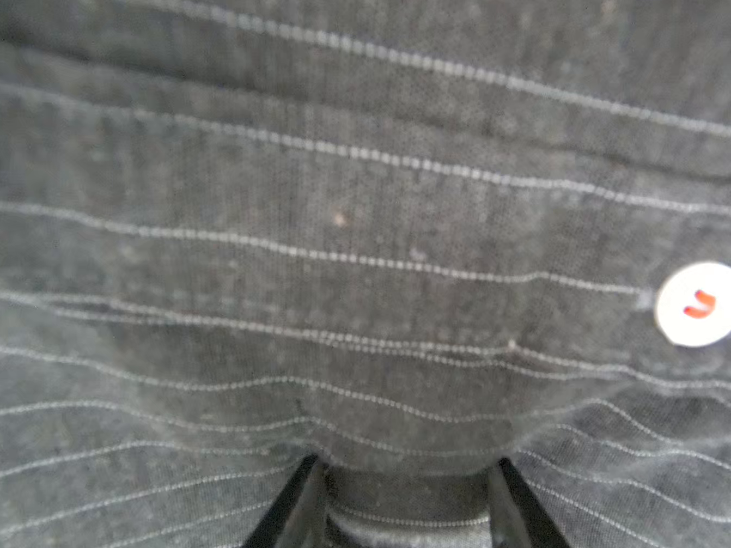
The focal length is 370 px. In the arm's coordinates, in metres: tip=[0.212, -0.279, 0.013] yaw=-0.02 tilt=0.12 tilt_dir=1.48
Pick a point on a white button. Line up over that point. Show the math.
White button: pixel (701, 298)
Where the gripper would land: (403, 481)
Offset right in the image ~ 0.060 m
Offset up in the image ~ 0.050 m
Image right, in the arm's axes = (cos(yaw), sin(yaw)) = (cos(-0.02), sin(-0.02)) = (1.000, -0.020)
Image up, in the arm's axes = (-sin(yaw), cos(yaw)) = (0.020, 1.000)
Move = offset right * image right + offset up * image up = 0.060 * (1.000, -0.020) + 0.050 * (0.020, 1.000) = (0.061, 0.049) m
Goal = tip + move = (0.212, -0.279) + (0.061, 0.049) = (0.273, -0.230) m
Length of the move = sqrt(0.061**2 + 0.049**2) = 0.078 m
Lined up already (within 0.02 m)? 0.078 >= 0.02, so no
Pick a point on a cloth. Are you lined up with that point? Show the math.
Cloth: pixel (320, 194)
Where the gripper would land: (403, 481)
Offset right in the image ~ -0.014 m
Offset up in the image ~ 0.070 m
Image right, in the arm's axes = (cos(yaw), sin(yaw)) = (cos(-0.02), sin(-0.02)) = (1.000, -0.020)
Image up, in the arm's axes = (-sin(yaw), cos(yaw)) = (0.020, 1.000)
Move = offset right * image right + offset up * image up = -0.014 * (1.000, -0.020) + 0.070 * (0.020, 1.000) = (-0.013, 0.070) m
Goal = tip + move = (0.212, -0.279) + (-0.013, 0.070) = (0.199, -0.209) m
Length of the move = sqrt((-0.013)**2 + 0.070**2) = 0.071 m
Lined up (within 0.02 m)? 0.071 >= 0.02, so no
